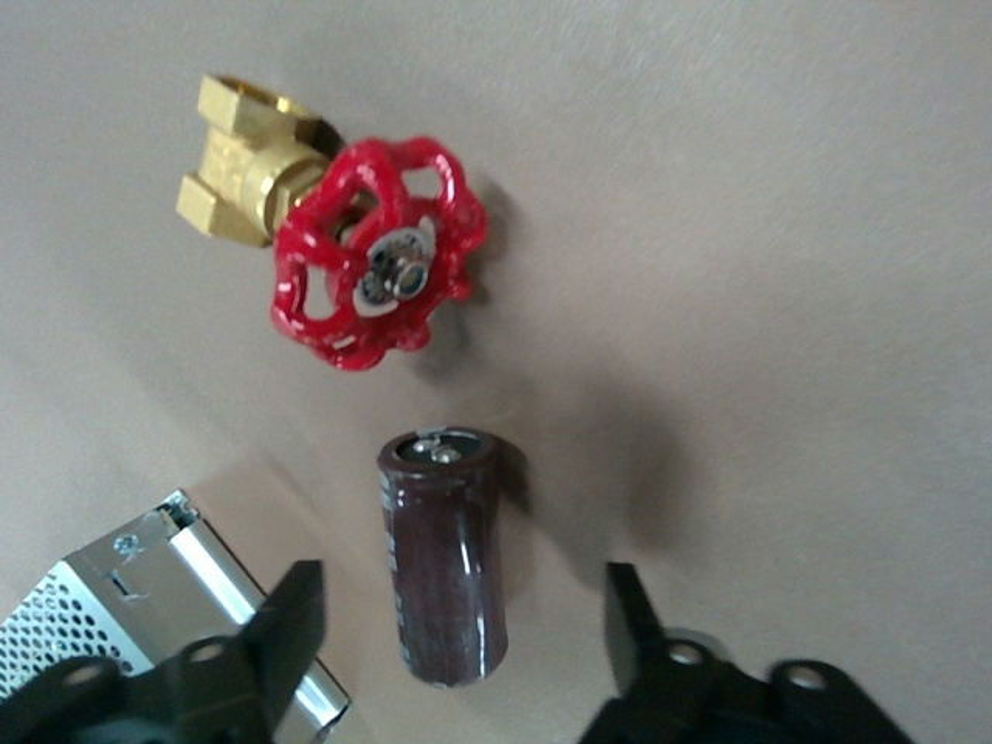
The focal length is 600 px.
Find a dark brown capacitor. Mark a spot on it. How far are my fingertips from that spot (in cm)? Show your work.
Where the fingertips would meet: pixel (463, 605), depth ≈ 16.4 cm
Dark brown capacitor: pixel (439, 471), depth ≈ 14.1 cm
Ahead = object depth - fingertip depth = 14.1 - 16.4 = -2.3 cm
Right of the fingertips ≈ -0.4 cm
Down from the fingertips ≈ -4.0 cm
Straight-line distance = sqrt(ahead^2 + right^2 + down^2) = sqrt((-2.3)^2 + (-0.4)^2 + (-4.0)^2) = 4.6 cm
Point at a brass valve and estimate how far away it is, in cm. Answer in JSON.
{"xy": [270, 148], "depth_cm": 13.3}
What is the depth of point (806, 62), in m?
0.11
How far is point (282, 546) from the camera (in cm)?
19.9
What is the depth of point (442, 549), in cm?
14.6
